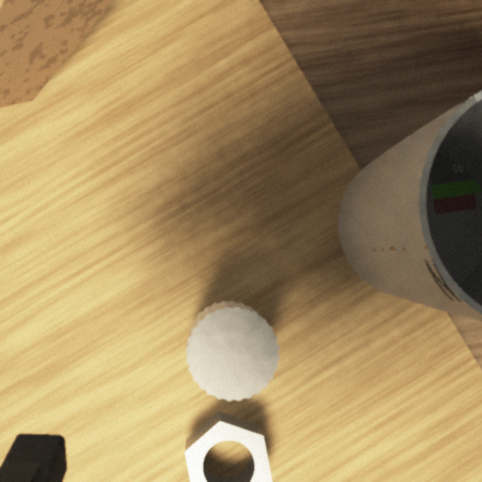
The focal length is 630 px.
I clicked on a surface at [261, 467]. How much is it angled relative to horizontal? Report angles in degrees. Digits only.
0
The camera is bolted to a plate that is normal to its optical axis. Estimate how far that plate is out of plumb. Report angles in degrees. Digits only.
86
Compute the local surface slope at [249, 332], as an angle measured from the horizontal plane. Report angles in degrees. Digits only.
0
